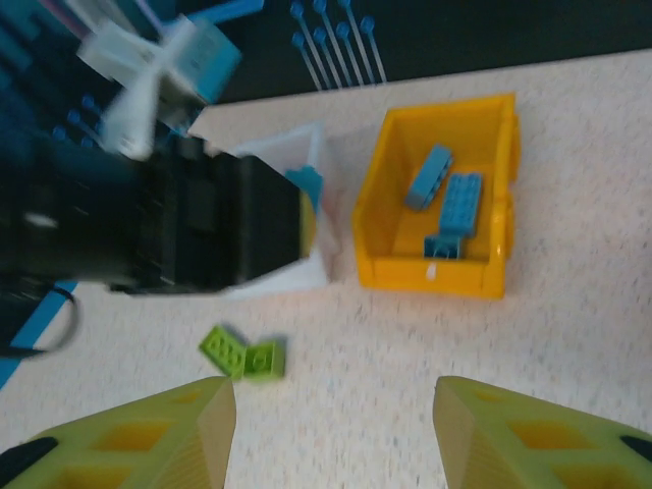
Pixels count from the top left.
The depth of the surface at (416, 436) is 29.6 centimetres.
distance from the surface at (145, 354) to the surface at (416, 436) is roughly 31.9 centimetres
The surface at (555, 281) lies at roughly 31.9 centimetres from the camera.
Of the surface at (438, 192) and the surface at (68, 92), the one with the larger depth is the surface at (68, 92).
